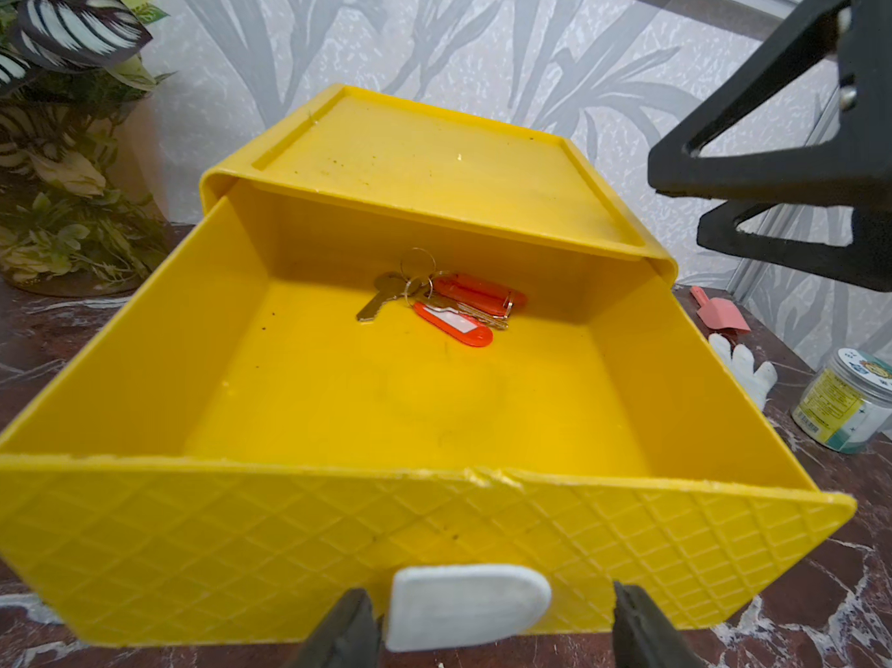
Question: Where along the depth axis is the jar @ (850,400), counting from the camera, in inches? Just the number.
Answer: 18.8

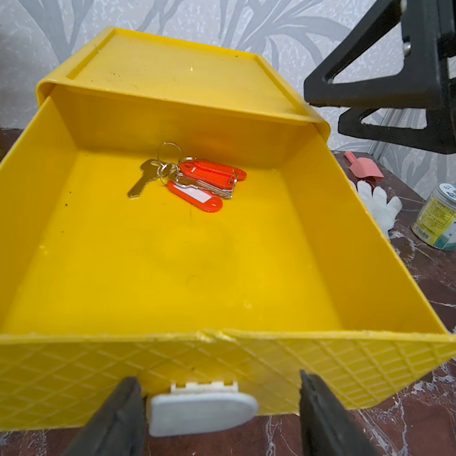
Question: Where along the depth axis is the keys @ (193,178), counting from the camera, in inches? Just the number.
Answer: 9.3

